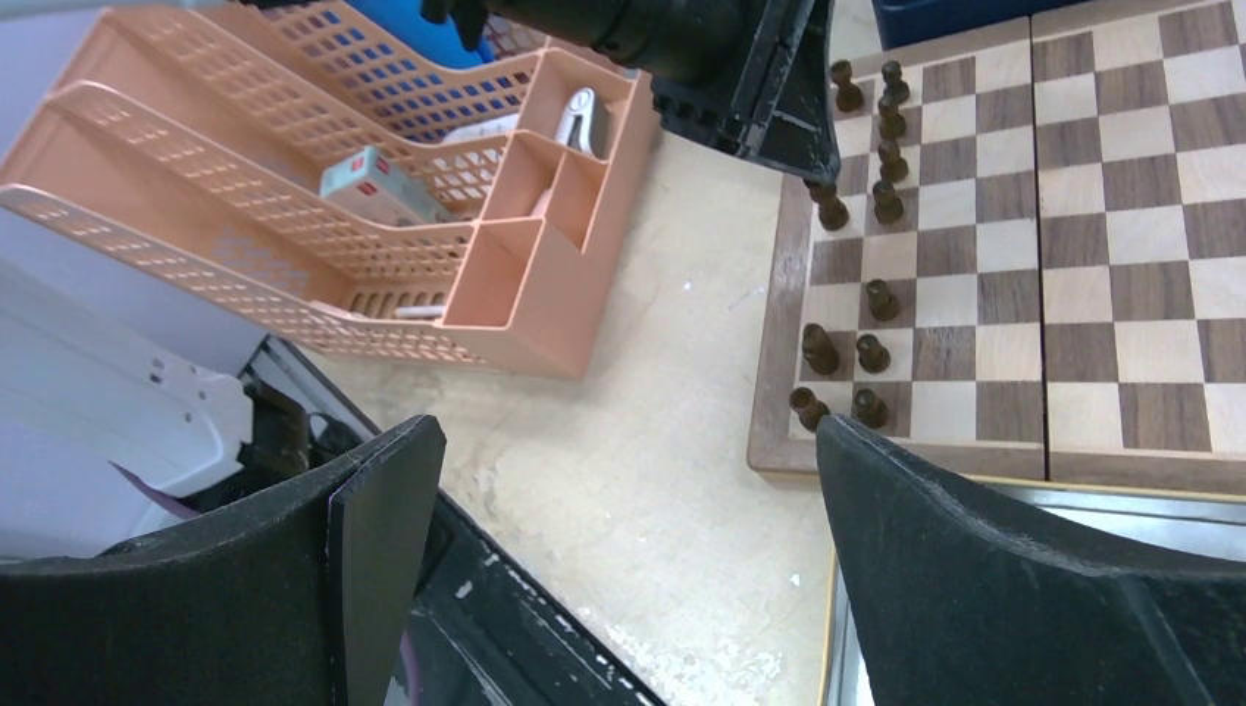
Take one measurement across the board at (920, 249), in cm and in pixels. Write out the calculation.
Physical size ≈ 14.1 cm
Opposite edges: (776, 249), (1038, 249)
Apparent size = 1038 - 776 = 262 px
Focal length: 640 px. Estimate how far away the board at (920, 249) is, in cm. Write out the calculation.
Distance = focal length * physical size / apparent size = 640 * 14.1 / 262 = 34.4 cm
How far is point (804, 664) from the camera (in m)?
0.327
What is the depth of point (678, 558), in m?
0.382
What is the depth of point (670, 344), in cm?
44.4
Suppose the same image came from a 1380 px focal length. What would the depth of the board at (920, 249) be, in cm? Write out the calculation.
Distance = focal length * physical size / apparent size = 1380 * 14.1 / 262 = 74.3 cm
